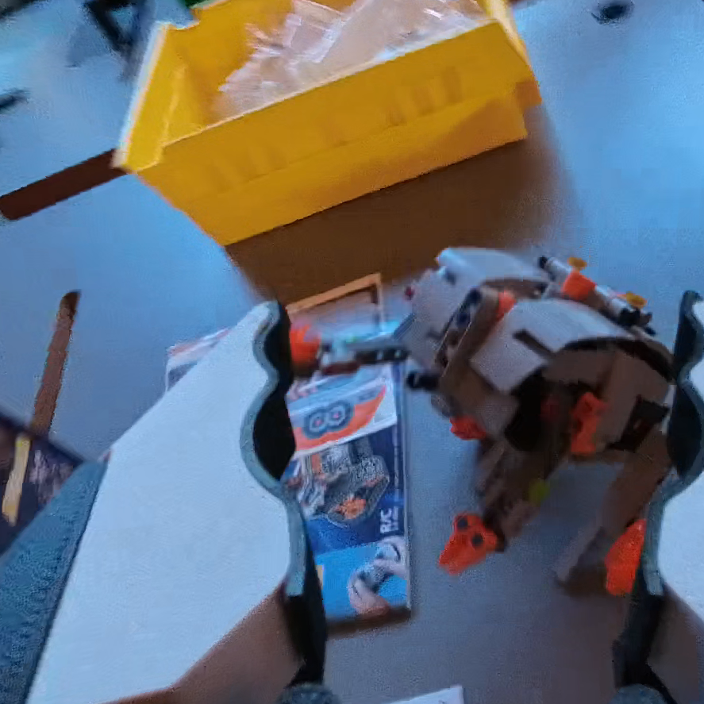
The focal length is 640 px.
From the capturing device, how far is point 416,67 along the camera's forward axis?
42.5cm

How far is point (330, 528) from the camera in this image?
359 mm

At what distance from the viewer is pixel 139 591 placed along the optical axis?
0.078 m

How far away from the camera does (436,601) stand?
310 millimetres

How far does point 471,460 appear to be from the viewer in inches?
13.53
